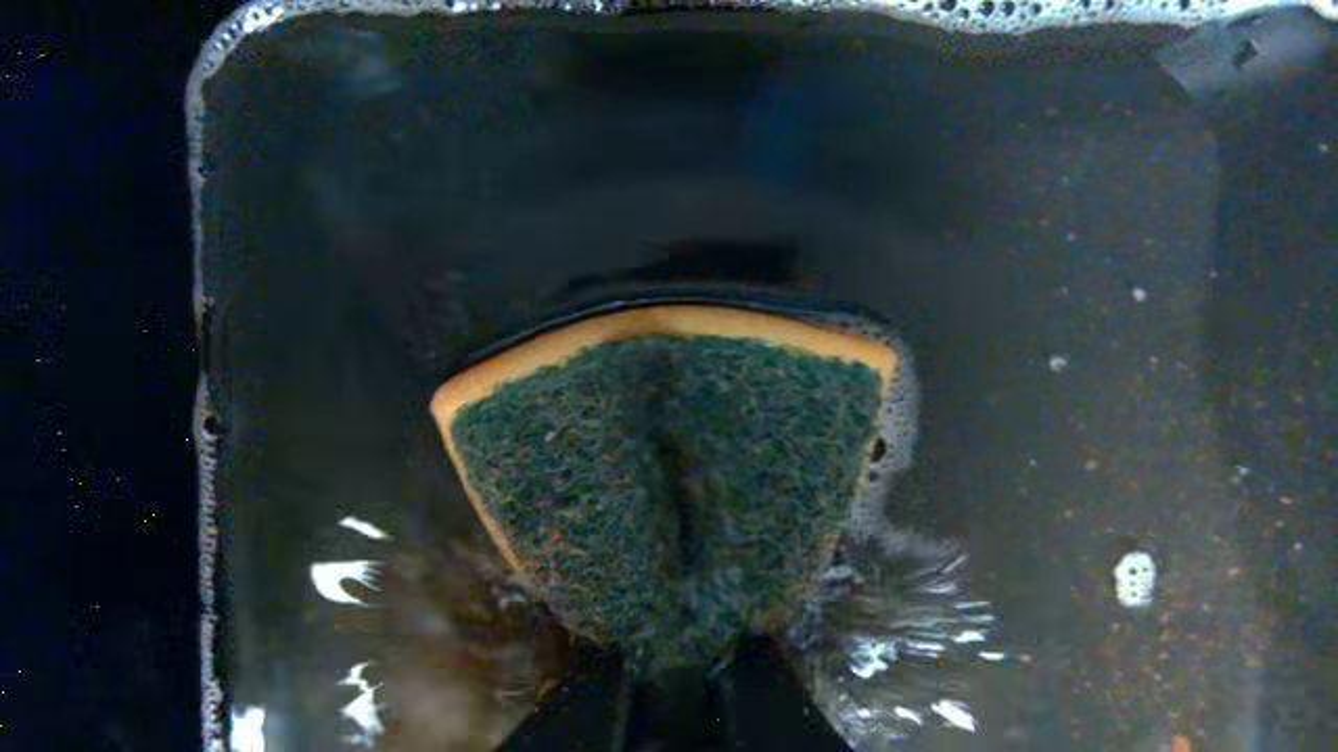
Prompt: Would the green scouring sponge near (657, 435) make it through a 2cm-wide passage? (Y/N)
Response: N

